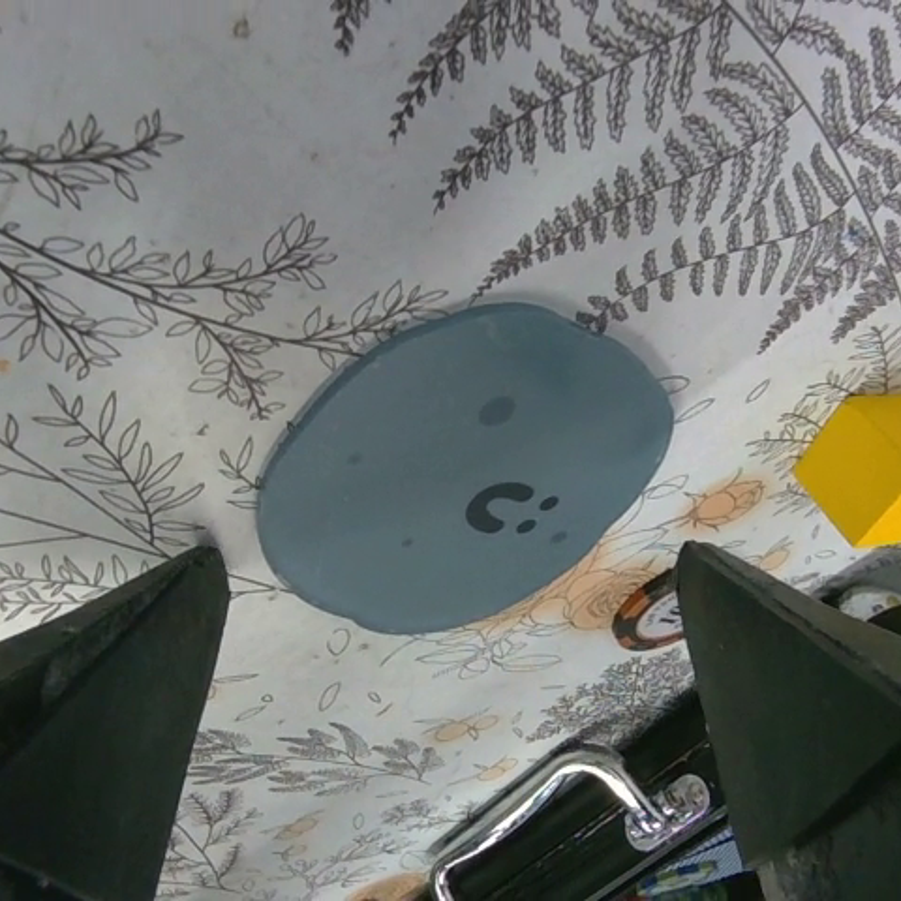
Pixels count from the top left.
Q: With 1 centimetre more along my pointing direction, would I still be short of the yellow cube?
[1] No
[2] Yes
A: [2] Yes
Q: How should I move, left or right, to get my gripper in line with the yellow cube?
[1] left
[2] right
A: [2] right
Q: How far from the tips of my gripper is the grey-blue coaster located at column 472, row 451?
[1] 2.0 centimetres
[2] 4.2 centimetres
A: [1] 2.0 centimetres
